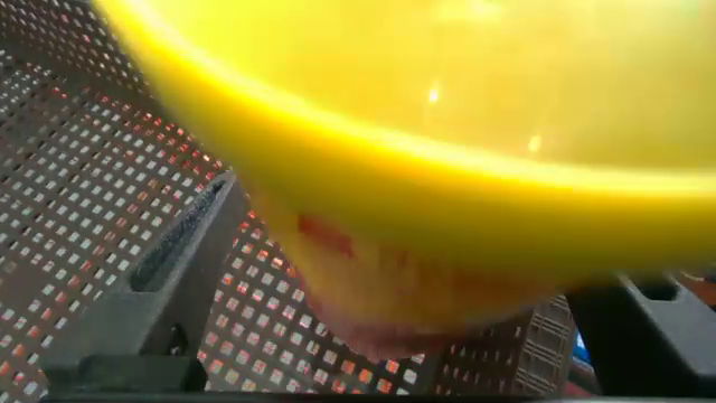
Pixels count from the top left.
In the real scene, the spot at pixel <41, 211> and the spot at pixel <81, 143> are separated by 6 cm, point to point.
The segment joining the spot at pixel <102, 215> and the spot at pixel <25, 241> has a length of 5 cm.
The spot at pixel <41, 211> sits 26 cm from the camera.
